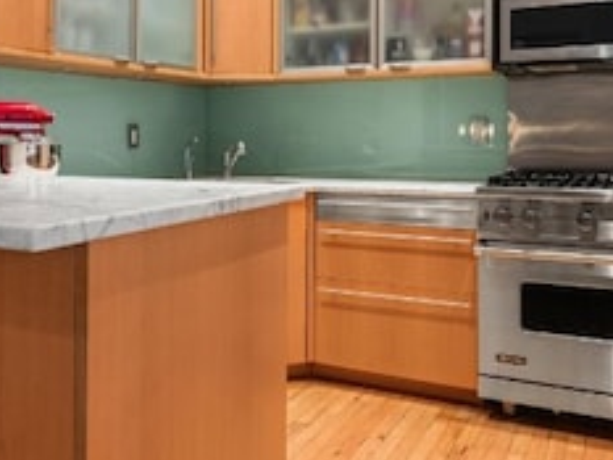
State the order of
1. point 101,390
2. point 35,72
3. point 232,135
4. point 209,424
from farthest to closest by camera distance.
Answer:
point 232,135 > point 35,72 > point 209,424 > point 101,390

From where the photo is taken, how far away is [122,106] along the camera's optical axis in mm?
3798

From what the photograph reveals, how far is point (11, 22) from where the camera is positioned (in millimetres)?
2603

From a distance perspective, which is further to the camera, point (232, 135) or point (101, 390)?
point (232, 135)

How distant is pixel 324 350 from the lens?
3.72 meters

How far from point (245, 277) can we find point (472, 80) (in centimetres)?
274

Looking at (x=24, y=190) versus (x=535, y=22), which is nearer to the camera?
(x=24, y=190)

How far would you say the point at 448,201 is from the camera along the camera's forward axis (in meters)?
3.41

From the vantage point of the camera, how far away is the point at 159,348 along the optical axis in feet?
3.97

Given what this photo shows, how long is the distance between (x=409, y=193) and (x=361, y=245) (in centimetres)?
32

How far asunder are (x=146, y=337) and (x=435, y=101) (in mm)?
3092

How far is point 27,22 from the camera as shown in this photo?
2.67m

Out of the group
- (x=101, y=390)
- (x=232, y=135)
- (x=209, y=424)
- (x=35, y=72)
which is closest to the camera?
(x=101, y=390)

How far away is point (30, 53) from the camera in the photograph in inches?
106

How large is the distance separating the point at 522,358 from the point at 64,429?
2526mm

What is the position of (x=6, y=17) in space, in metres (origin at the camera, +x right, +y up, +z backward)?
(-1.04, 0.74, -2.58)

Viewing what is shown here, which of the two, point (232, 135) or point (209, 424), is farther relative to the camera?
point (232, 135)

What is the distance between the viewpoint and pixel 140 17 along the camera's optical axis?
3323mm

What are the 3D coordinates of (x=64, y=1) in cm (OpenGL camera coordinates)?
(-92, 87, -285)

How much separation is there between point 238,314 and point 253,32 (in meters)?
2.72

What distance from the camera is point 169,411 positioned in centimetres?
125

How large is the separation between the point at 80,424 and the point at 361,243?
2605 mm

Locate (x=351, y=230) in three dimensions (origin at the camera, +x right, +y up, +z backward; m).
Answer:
(0.18, 0.01, -3.61)
